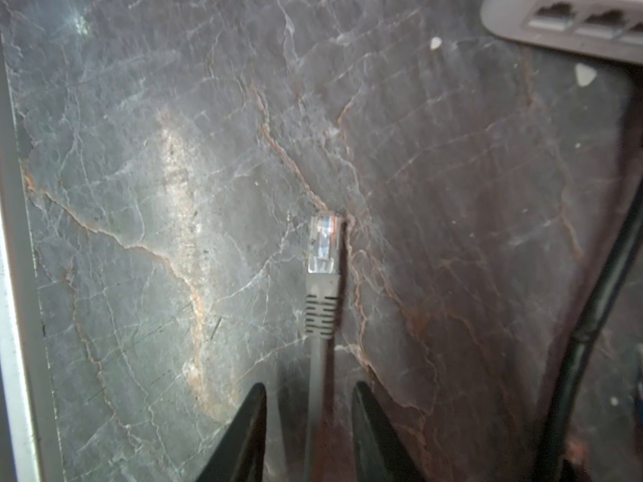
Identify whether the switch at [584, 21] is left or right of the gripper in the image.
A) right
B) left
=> A
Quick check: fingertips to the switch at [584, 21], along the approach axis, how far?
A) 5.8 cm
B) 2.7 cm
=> A
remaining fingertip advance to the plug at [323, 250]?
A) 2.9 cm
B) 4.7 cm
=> A
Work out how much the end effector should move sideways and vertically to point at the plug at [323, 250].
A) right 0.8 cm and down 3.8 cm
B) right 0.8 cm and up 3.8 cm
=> B
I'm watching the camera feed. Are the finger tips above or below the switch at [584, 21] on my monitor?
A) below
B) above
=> A
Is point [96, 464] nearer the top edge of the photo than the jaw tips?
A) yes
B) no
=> B
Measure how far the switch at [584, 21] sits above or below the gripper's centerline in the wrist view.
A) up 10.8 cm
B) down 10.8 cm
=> A
